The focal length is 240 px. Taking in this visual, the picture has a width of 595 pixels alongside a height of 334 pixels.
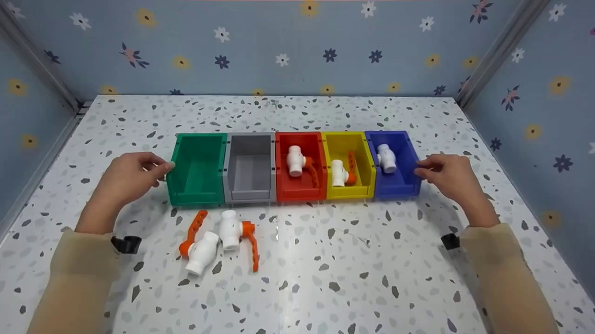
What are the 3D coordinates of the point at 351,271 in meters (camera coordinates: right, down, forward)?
(0.090, 0.194, 0.465)

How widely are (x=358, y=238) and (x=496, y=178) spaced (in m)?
0.42

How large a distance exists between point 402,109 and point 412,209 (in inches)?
13.94

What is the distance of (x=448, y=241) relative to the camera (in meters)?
0.48

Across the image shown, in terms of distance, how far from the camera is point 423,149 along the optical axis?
2.190 ft

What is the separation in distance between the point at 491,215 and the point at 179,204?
0.59 metres

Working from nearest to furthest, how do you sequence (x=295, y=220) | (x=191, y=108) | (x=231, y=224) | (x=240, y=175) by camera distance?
(x=231, y=224) → (x=295, y=220) → (x=240, y=175) → (x=191, y=108)

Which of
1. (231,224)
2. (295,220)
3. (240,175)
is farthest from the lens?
(240,175)

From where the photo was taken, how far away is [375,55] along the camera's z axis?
2.265 feet

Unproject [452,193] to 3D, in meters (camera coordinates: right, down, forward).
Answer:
(0.276, 0.045, 0.458)

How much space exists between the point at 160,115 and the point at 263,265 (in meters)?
0.50

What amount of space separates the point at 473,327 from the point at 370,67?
2.152ft

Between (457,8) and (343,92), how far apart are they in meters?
0.35

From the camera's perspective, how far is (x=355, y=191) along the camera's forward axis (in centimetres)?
53.4

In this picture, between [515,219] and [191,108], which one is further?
[191,108]

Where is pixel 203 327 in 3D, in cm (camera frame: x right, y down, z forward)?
(-16.4, 25.7, 39.8)

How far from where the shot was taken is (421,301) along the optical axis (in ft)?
1.46

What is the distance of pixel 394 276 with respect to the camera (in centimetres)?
46.5

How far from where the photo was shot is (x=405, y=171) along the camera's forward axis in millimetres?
591

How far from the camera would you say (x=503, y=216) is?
1.845 feet

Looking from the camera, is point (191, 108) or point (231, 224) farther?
point (191, 108)

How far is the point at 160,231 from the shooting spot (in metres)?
0.49
